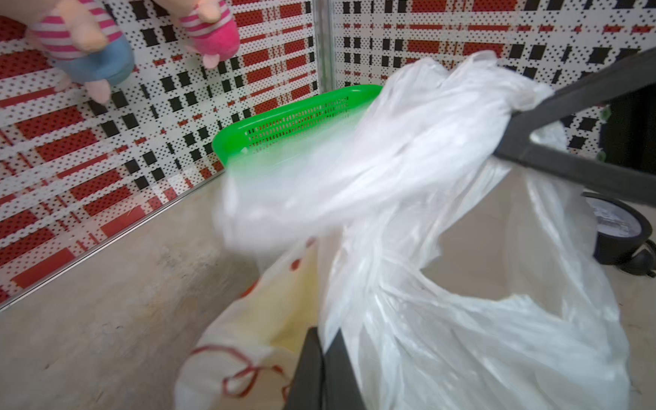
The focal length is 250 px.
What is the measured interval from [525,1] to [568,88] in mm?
460

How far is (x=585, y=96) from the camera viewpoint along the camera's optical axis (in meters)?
0.11

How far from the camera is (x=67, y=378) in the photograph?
10.38 inches

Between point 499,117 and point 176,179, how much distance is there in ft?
1.82

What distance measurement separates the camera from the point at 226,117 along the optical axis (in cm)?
54.7

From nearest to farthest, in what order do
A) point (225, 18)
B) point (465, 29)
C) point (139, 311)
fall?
point (139, 311), point (225, 18), point (465, 29)

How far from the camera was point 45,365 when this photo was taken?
0.27 m

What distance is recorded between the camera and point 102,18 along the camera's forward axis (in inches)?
10.34

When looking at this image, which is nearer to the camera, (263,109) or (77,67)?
(77,67)

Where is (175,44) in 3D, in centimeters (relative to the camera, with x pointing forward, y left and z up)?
(41.8, 26.2, 25.8)

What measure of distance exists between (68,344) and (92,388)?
7.2cm

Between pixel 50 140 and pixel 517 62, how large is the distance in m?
0.76

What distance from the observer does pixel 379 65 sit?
0.61 metres

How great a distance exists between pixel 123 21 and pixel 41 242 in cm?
33.6

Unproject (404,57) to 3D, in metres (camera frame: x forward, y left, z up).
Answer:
(0.570, -0.173, 0.315)

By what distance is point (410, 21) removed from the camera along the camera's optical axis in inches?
20.73

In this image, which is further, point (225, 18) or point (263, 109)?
point (263, 109)

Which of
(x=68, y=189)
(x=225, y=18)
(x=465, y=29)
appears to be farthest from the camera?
(x=465, y=29)

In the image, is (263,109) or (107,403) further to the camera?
(263,109)

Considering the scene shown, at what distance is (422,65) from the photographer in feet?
0.38

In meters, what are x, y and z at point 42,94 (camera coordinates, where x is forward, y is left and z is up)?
(0.319, 0.378, 0.137)

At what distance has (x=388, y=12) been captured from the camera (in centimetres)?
54.1

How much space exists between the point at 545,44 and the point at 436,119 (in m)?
0.51
